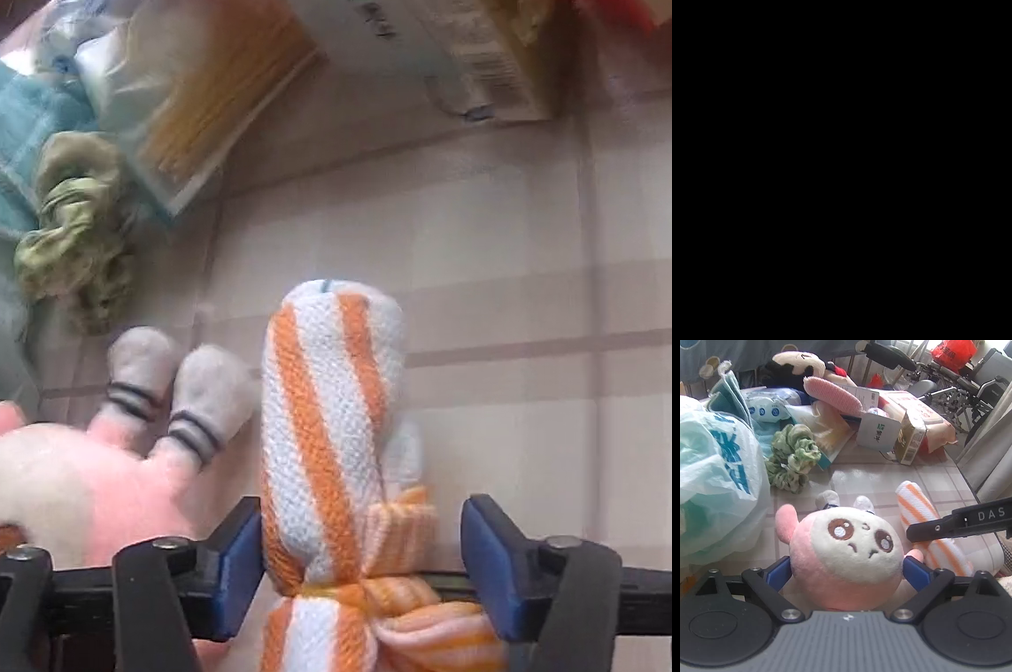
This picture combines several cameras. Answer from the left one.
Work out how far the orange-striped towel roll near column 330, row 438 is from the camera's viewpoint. 5.2 in
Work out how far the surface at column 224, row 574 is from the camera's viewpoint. 3.9 in
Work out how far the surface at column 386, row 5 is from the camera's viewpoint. 8.3 in
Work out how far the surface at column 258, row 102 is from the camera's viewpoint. 10.3 in
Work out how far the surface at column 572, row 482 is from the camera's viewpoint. 6.8 in
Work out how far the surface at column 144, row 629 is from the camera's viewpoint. 2.8 in
